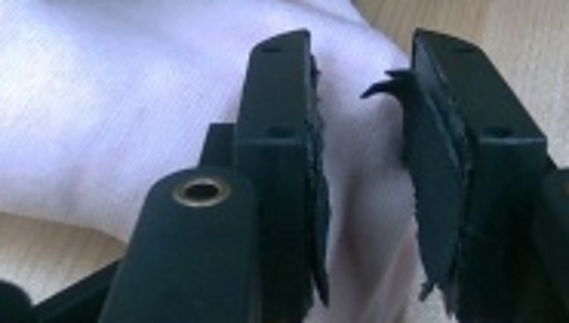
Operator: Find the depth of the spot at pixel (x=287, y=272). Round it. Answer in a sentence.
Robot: Along the camera's viewing axis, the spot at pixel (x=287, y=272) is 7 cm out.
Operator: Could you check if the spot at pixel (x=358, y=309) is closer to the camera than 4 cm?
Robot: no
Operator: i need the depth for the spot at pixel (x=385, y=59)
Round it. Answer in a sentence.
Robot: The estimated depth of the spot at pixel (x=385, y=59) from the camera is 10 cm.
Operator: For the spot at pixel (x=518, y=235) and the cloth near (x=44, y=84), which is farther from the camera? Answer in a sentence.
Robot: Comparing the spot at pixel (x=518, y=235) with the cloth near (x=44, y=84), the object at greater depth is the cloth near (x=44, y=84).
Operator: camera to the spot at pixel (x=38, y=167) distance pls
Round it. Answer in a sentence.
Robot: From the viewpoint of this photo, the spot at pixel (x=38, y=167) is 10 cm away.
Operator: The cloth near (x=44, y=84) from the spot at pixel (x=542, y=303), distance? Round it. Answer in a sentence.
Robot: The real-world distance between the cloth near (x=44, y=84) and the spot at pixel (x=542, y=303) is approximately 8 cm.
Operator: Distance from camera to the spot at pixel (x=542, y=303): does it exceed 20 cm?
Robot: no
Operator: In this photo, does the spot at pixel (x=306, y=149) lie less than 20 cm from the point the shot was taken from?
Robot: yes
